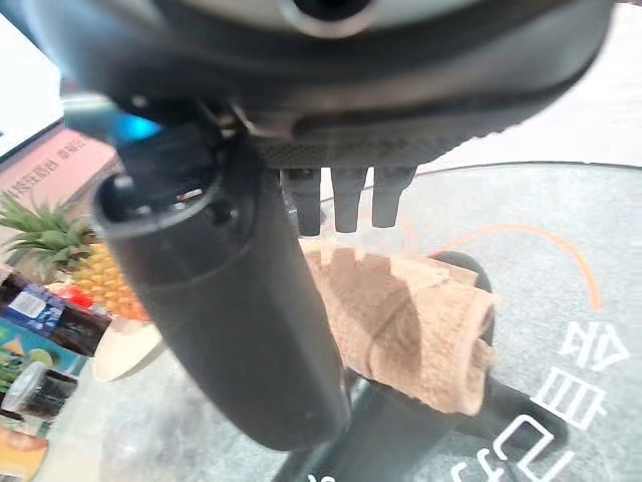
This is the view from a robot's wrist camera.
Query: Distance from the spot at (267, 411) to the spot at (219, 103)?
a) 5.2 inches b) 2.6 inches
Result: b
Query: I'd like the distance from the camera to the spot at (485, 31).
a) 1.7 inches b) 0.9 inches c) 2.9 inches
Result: a
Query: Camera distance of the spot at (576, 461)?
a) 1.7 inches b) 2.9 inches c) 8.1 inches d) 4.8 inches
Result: d
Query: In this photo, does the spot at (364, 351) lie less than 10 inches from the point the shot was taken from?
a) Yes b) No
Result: a
